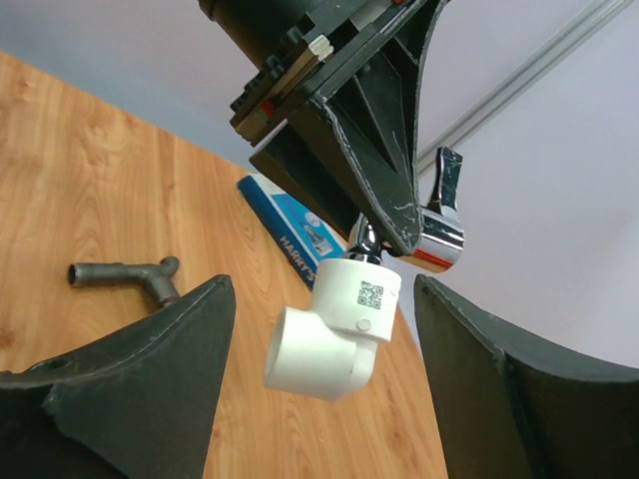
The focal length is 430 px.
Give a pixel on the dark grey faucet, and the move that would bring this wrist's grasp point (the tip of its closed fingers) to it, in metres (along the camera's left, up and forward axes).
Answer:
[124, 274], offset (0.172, -0.015, 0.237)

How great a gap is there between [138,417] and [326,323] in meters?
0.102

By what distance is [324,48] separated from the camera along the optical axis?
14.8cm

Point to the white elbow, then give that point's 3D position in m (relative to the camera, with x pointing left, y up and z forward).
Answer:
(333, 334), at (-0.006, -0.038, 0.172)

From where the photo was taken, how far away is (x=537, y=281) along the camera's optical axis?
2.156 feet

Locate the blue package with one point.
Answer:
(294,225)

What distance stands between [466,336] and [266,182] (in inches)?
22.38

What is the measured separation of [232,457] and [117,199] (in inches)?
11.18

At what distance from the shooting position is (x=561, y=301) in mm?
626

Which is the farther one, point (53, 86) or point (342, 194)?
point (53, 86)

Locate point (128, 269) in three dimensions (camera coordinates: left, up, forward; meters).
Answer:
(0.173, -0.028, 0.390)

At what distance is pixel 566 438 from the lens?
5.6 centimetres

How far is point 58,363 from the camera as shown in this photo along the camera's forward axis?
78 mm

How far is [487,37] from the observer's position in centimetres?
69.8

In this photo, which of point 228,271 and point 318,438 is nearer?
point 318,438

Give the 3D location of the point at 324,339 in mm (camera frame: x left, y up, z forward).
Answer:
(-2, -40, 170)

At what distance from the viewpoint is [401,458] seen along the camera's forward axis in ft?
1.717

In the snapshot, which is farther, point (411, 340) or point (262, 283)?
point (411, 340)

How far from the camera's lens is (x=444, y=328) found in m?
0.113

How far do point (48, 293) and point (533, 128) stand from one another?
2.445 feet
